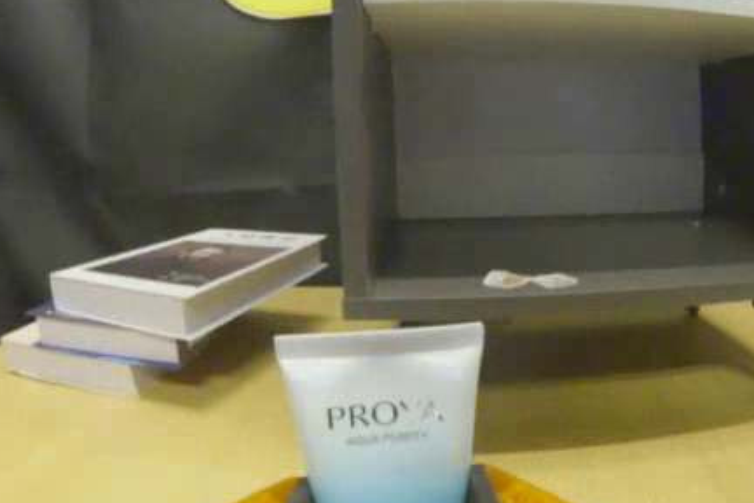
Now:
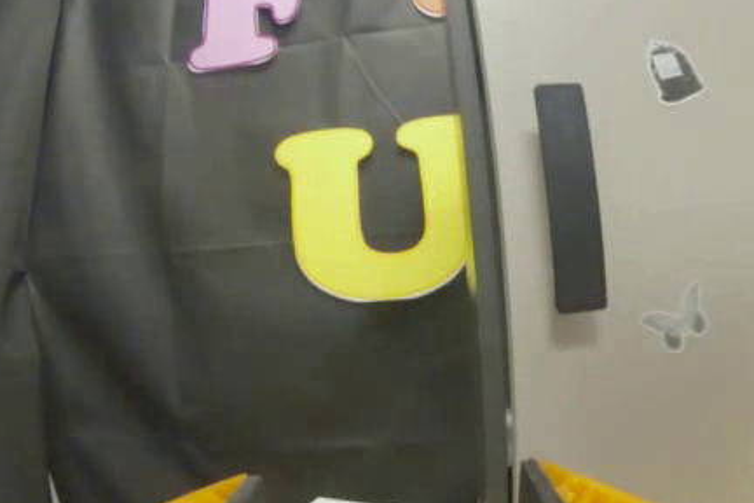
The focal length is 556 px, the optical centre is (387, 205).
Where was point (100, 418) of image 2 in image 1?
[11, 179]
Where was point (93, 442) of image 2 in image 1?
[0, 205]
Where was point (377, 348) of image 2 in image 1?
[291, 79]
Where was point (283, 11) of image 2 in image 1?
out of view
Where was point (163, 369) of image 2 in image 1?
[76, 118]
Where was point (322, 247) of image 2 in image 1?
out of view
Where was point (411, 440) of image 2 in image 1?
[321, 180]
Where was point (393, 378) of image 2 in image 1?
[305, 107]
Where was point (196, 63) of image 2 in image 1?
out of view
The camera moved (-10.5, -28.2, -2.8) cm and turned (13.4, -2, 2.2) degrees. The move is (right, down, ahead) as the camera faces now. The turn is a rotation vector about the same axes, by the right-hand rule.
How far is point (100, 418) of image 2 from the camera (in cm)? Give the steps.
Match in image 1: (11, 179)
Lens distortion: too large to triangulate
Depth ≈ 87.5 cm
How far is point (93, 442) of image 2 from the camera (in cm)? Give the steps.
Match in image 1: (0, 205)
Lens distortion: too large to triangulate
Depth ≈ 86.8 cm
